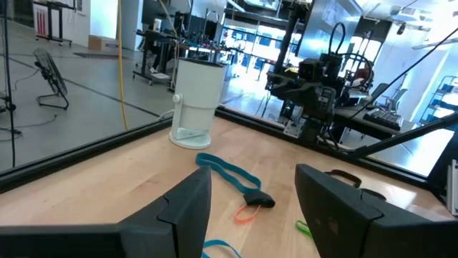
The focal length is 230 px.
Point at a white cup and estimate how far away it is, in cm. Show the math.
Pixel: (196, 102)
Endpoints: (188, 147), (202, 61)
Span in pixels = sqrt((202 - 188)^2 + (147 - 61)^2) = 87 px
Physical span: about 19.6 cm
Depth = focal length * physical span / span in pixels = 230 * 19.6 / 87 = 51.8 cm
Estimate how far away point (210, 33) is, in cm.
411.6
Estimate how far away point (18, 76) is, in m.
2.979
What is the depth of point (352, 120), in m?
1.139
